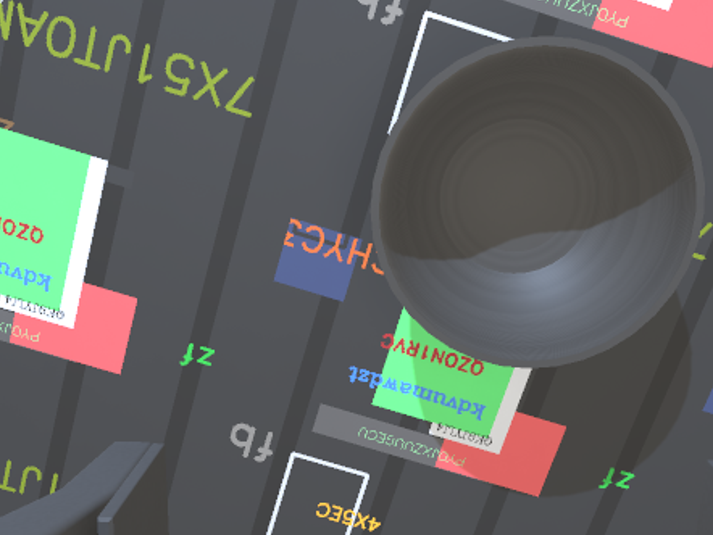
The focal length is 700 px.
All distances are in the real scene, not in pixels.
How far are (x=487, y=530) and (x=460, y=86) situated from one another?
0.208 m

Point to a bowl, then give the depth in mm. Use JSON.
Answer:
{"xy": [537, 202], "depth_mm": 294}

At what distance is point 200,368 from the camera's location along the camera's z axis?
323 mm

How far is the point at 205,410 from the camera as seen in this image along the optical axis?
1.072 ft

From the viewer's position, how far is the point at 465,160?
0.291 meters

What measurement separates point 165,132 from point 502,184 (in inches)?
5.66

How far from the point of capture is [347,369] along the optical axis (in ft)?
1.045

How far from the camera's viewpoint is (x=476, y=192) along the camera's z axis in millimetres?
294

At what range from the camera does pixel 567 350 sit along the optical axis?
264mm

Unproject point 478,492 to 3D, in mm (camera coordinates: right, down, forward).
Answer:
(58, 107, 327)

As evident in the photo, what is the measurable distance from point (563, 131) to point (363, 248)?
9.7 centimetres

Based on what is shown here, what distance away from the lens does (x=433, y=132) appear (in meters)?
0.277

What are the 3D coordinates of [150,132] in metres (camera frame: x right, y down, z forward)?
(-0.087, -0.057, 0.302)

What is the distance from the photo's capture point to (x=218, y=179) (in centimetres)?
30.4

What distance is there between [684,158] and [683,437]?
140mm
